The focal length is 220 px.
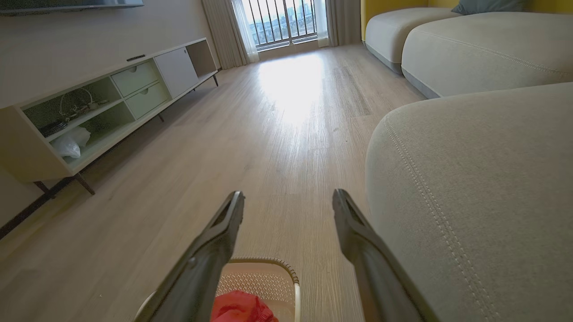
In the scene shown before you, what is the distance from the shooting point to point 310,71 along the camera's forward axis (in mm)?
2152

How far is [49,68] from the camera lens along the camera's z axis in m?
1.175

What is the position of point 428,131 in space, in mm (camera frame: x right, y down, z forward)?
(230, -47, 356)

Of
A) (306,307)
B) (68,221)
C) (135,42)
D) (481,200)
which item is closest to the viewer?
(481,200)

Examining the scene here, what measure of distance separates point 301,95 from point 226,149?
0.763m

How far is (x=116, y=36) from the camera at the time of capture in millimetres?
1614

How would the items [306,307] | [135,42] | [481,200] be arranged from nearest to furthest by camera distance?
[481,200] → [306,307] → [135,42]

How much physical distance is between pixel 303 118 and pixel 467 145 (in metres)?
1.052

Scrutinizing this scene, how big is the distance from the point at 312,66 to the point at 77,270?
2.319 m

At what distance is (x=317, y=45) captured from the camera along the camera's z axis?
10.188 feet

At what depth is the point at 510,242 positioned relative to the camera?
18.9 cm

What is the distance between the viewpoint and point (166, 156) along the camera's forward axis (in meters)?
1.304

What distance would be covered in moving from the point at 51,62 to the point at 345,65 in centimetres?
208.8

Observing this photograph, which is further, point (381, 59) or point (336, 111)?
point (381, 59)

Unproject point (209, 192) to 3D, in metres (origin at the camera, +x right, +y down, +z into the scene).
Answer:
(-0.317, 0.133, 0.924)

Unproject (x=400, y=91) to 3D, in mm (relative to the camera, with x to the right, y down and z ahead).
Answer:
(701, -427, 1351)

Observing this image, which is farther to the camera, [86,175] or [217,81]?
[217,81]

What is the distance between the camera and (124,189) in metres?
1.094

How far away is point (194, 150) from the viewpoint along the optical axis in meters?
1.290

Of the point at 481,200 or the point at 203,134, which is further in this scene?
the point at 203,134

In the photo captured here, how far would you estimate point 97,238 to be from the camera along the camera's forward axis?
84.4 cm

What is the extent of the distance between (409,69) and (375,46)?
751 mm

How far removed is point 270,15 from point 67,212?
3.123 m
